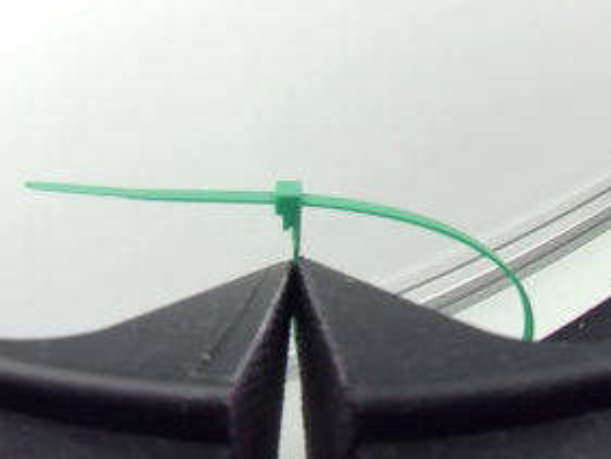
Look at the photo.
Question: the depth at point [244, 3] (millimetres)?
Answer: 302 mm

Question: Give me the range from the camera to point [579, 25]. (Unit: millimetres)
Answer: 382 mm

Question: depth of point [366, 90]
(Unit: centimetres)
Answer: 36.5 cm

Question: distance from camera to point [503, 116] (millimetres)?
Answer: 416 mm

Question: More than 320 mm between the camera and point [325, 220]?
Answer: Yes

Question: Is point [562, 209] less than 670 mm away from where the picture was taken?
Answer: Yes

